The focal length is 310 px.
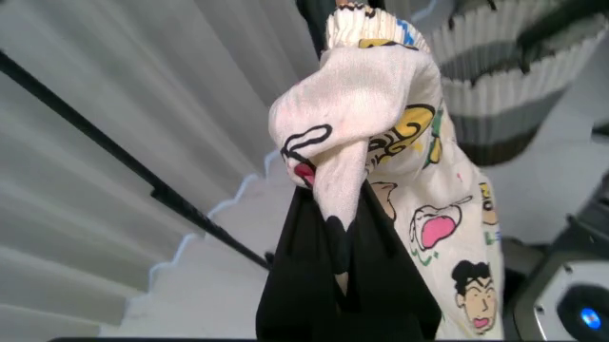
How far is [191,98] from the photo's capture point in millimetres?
1210

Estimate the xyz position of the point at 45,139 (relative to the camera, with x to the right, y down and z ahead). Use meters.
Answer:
(-0.828, -0.111, 0.975)

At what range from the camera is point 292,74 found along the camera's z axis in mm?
1448

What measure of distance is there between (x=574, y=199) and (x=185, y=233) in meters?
1.553

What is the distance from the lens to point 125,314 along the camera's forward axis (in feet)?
4.667

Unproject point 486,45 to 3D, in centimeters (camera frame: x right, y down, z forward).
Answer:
(65.2, -45.9, 108.8)

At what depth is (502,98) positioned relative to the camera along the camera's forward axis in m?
0.885

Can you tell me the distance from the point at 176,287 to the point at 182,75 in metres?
0.938

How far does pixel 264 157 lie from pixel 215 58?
56.9 centimetres

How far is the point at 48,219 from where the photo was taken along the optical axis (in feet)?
3.575

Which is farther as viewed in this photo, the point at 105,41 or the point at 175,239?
the point at 175,239

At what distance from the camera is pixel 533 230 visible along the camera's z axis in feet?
3.231

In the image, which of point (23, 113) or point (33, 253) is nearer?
point (23, 113)

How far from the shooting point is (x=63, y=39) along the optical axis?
2.932ft

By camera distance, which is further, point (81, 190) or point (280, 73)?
point (280, 73)

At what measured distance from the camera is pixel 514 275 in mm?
741

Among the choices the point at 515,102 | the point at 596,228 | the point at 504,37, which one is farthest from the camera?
the point at 504,37

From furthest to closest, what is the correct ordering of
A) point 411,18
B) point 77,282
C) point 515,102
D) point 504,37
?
point 411,18
point 77,282
point 504,37
point 515,102

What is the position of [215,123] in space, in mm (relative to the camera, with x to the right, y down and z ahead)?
(-376, -213, 1323)

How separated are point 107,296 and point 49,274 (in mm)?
281

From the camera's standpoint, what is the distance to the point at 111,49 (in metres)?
0.980

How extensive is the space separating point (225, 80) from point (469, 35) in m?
0.927

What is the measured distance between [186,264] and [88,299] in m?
0.412
